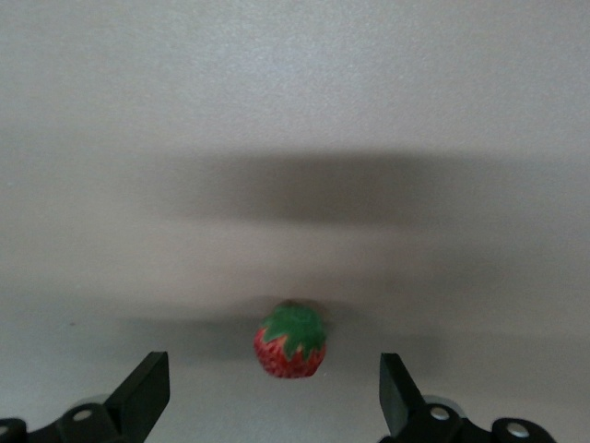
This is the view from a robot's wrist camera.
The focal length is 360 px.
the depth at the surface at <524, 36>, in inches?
5.2in

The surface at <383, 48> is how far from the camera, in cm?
13.5cm

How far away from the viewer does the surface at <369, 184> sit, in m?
0.151m

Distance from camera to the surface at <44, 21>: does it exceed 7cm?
yep

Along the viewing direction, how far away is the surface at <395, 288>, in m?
0.164m

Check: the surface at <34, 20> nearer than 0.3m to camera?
yep

